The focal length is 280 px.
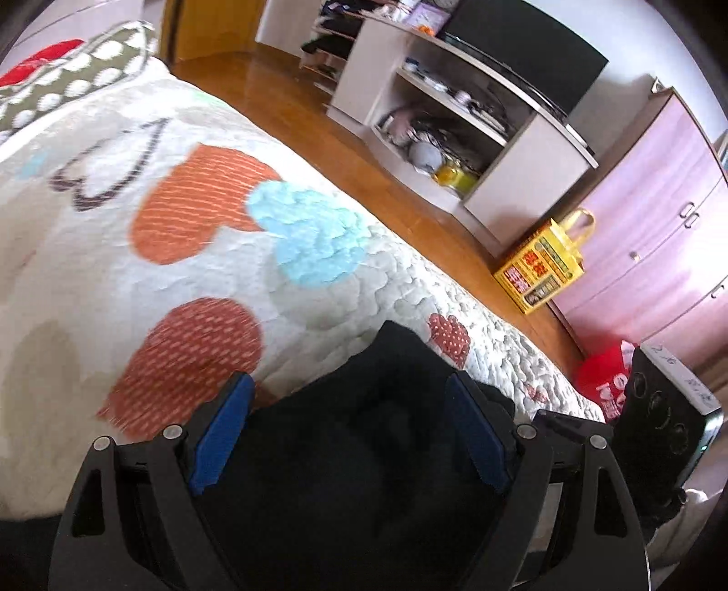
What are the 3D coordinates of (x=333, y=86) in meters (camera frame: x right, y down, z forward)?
(-0.114, -1.417, 1.494)

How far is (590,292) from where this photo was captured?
102.1 centimetres

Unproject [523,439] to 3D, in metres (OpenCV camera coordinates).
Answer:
(0.053, 0.043, 0.065)

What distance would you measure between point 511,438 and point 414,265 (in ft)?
0.57

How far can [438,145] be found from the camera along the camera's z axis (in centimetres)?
111.0

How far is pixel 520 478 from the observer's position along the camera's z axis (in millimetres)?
51

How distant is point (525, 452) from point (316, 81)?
223.9 cm

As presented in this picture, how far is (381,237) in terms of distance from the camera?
0.738 feet

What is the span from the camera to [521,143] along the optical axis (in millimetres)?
806

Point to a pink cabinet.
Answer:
[659,227]

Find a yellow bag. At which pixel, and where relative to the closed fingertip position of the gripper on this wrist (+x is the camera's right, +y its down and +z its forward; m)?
(541, 268), offset (0.751, -0.148, 0.784)

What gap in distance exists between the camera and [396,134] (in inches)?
47.03

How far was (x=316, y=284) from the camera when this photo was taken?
0.17 meters

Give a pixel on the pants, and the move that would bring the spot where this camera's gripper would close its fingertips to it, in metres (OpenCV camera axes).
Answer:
(364, 455), offset (0.007, 0.044, -0.006)

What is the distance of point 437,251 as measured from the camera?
3.560 ft

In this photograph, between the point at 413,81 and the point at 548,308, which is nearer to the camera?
the point at 413,81

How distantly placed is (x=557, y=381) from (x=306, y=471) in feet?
0.87

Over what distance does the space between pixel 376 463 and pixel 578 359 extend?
165.5 centimetres

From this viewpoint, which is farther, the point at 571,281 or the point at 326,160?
the point at 326,160

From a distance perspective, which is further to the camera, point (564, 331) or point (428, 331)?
point (564, 331)
